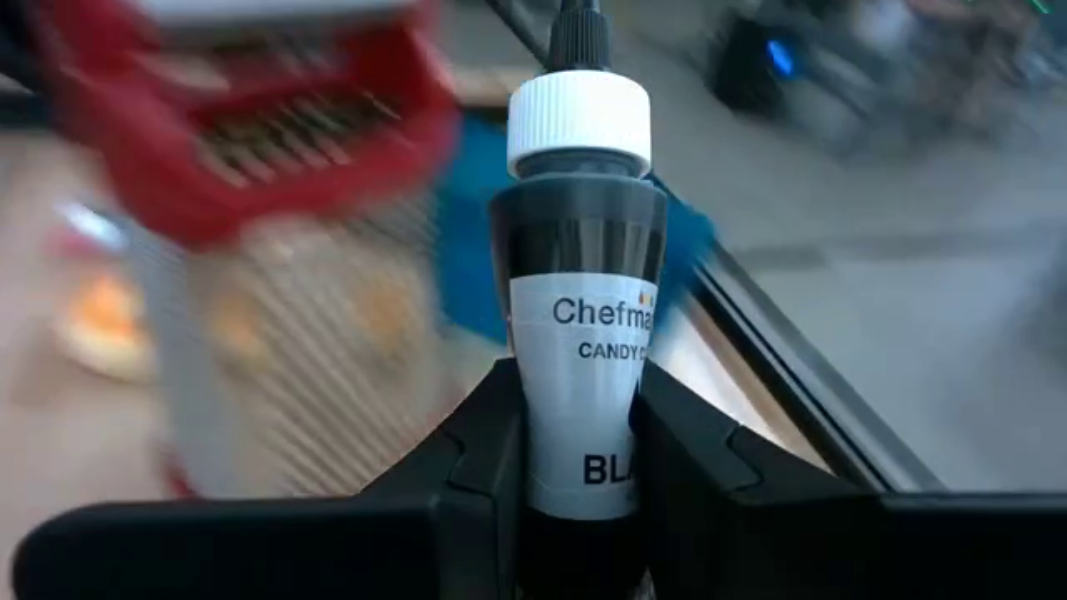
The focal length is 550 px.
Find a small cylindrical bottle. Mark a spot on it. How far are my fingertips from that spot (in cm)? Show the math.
Where the fingertips would meet: pixel (584, 387), depth: about 10.9 cm
Small cylindrical bottle: pixel (579, 217), depth: about 8.6 cm
Forward = object depth - fingertip depth = 8.6 - 10.9 = -2.3 cm
Right of the fingertips: about -0.3 cm
Down from the fingertips: about -3.1 cm
Distance = sqrt(forward^2 + right^2 + down^2) = sqrt((-2.3)^2 + (-0.3)^2 + (-3.1)^2) = 3.9 cm
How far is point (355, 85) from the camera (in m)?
0.19
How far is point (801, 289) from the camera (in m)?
2.07
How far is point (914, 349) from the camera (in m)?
1.90
